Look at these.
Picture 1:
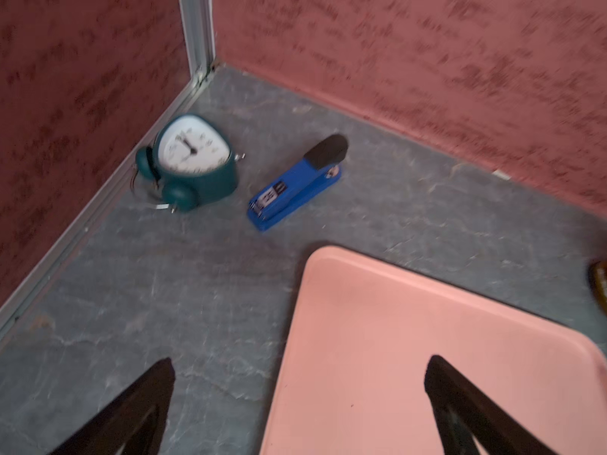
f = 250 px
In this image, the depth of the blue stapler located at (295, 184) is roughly 30 cm.
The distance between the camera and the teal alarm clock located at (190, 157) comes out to 27 cm.
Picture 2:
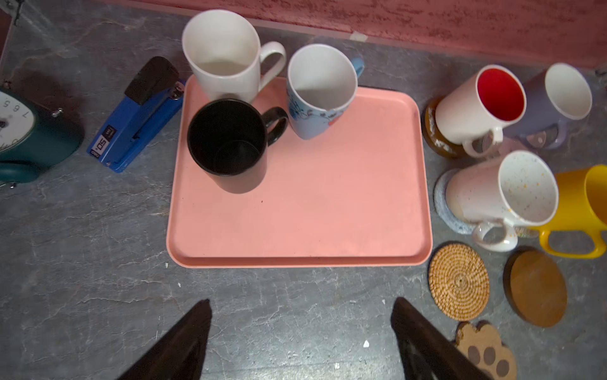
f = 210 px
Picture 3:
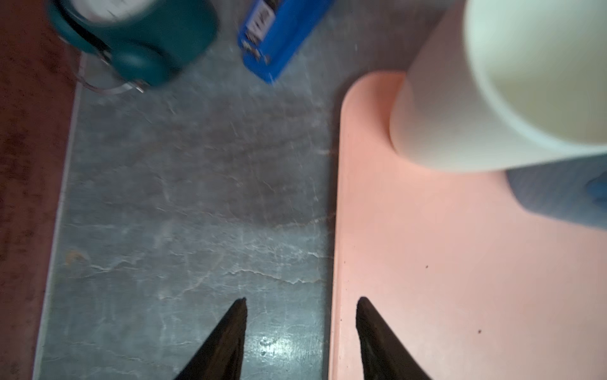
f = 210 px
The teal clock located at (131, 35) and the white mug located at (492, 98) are 20 cm apart.
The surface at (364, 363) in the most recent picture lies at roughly 8 cm from the camera.
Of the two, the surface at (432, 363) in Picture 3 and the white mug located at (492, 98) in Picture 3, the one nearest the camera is the white mug located at (492, 98) in Picture 3.
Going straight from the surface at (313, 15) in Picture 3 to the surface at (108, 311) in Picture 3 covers 28 cm.
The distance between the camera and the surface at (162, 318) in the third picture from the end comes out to 25 cm.
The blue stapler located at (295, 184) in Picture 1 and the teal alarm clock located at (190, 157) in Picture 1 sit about 12 cm from each other.
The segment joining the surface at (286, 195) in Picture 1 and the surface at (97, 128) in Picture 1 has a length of 24 cm.
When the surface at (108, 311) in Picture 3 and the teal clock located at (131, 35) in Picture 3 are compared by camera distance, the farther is the surface at (108, 311) in Picture 3.
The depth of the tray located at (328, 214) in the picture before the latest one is 32 cm.
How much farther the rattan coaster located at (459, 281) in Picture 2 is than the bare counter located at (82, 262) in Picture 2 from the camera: 7 cm.
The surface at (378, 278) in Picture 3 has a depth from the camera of 17 cm.
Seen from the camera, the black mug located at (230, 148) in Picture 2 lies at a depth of 31 cm.
